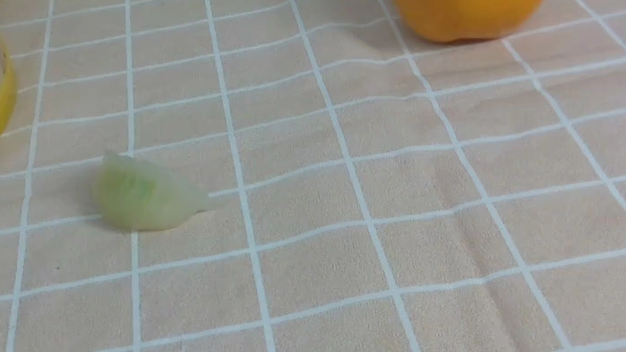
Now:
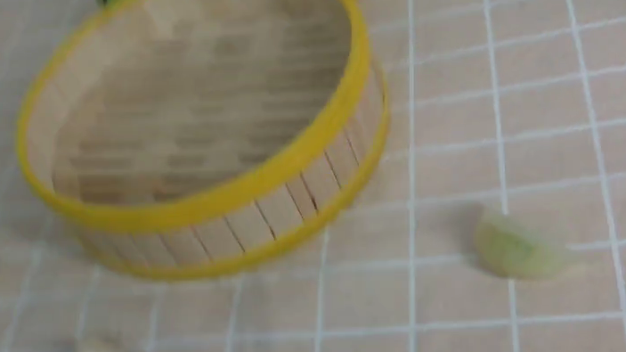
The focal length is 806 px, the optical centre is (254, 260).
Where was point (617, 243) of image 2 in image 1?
[244, 188]
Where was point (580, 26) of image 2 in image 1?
[215, 17]
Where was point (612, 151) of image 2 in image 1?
[242, 110]
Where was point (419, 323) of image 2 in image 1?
[26, 289]
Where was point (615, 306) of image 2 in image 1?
[242, 244]
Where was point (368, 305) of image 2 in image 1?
out of view
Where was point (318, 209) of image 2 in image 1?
out of view
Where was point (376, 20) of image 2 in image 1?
[10, 22]
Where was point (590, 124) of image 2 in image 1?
[221, 92]
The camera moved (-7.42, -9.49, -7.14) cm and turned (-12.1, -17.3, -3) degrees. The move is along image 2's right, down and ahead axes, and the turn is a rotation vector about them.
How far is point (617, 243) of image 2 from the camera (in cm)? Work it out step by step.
Same point in image 1: (244, 188)
Lens distortion: small
Without the rotation = (244, 188) rotated by (12.1, 17.3, 3) degrees = (509, 8)
Disparity in y = 8 − 243 = -235 px
Pixels from centre = 8 − 260 = -252 px
Depth = (focal length × move down − pixels from centre × move ahead) ÷ disparity = (806 × (-9.49) − (-252) × (-7.14)) ÷ (-235) = (-7648.94 − 1799.28) ÷ (-235) = -9448.22 ÷ (-235) = 40.2 cm
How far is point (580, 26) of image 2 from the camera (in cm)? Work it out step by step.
Same point in image 1: (215, 17)
Lens distortion: small
Without the rotation = (215, 17) rotated by (12.1, 17.3, 3) degrees = (492, -194)
Disparity in y = -194 − 26 = -220 px
Pixels from centre = -194 − 260 = -454 px
Depth = (focal length × move down − pixels from centre × move ahead) ÷ disparity = (806 × (-9.49) − (-454) × (-7.14)) ÷ (-220) = (-7648.94 − 3241.56) ÷ (-220) = -10890.5 ÷ (-220) = 49.5 cm
